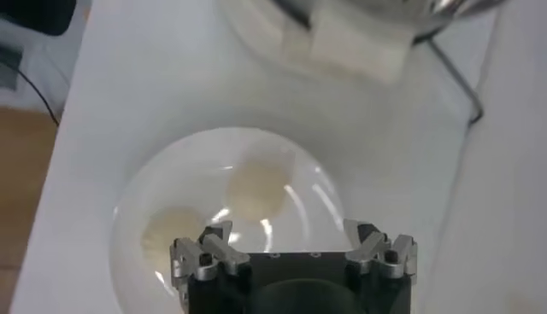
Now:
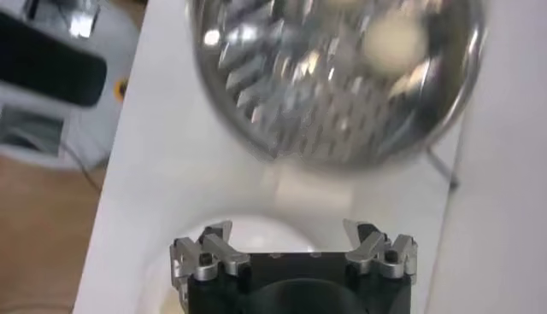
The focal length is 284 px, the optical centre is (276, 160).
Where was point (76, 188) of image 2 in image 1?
[40, 135]
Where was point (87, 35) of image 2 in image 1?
out of view
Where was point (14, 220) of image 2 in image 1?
out of view
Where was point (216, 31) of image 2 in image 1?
out of view
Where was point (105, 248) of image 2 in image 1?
[74, 157]
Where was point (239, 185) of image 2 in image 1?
[242, 94]
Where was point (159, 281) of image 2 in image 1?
[142, 200]
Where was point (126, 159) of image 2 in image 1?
[102, 48]
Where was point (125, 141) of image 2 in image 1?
[102, 24]
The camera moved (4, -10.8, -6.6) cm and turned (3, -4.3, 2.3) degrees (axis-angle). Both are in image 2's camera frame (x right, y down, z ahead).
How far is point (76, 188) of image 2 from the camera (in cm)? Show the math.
Match in image 1: (40, 135)
Lens distortion: small
With the camera's turn undone = (40, 135) rotated by (-3, 4.3, -2.3) degrees = (74, 159)
Shift in y = 159 - 188 = -29 px
Pixels from centre = 159 - 160 = -1 px
Depth = (focal length * move down - pixels from centre * move ahead) / shift = (284 * (-10.8) - (-1) * (-6.6)) / (-29) = (-3067.2 - 6.6) / (-29) = -3073.8 / (-29) = 106.0 cm
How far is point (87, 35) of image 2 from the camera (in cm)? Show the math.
Match in image 1: out of view, so can't triangulate
Estimated depth ~ 91.5 cm
